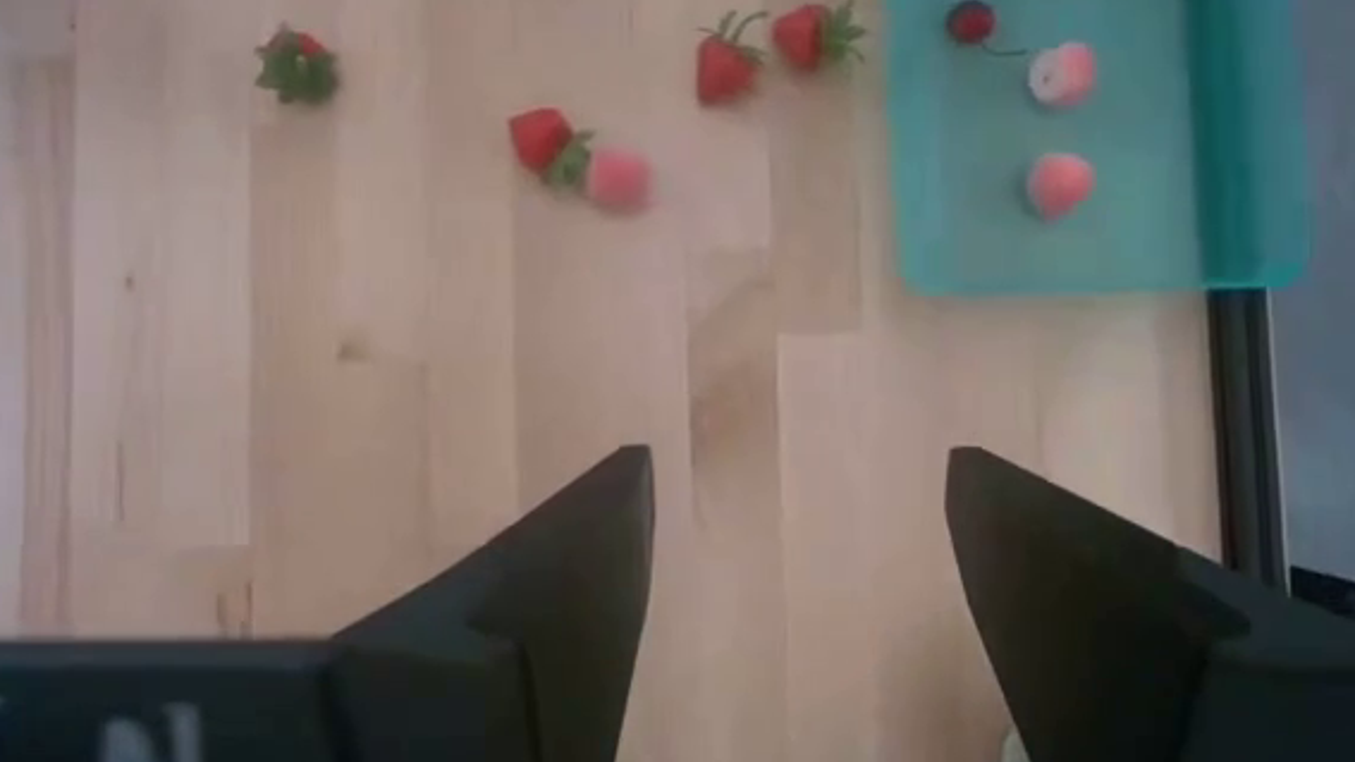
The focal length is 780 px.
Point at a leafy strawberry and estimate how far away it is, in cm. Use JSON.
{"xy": [727, 60], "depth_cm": 40.2}
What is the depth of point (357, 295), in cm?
41.5
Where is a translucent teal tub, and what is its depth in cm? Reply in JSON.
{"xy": [1184, 127], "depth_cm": 43.2}
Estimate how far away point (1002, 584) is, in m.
0.091
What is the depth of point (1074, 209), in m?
0.429
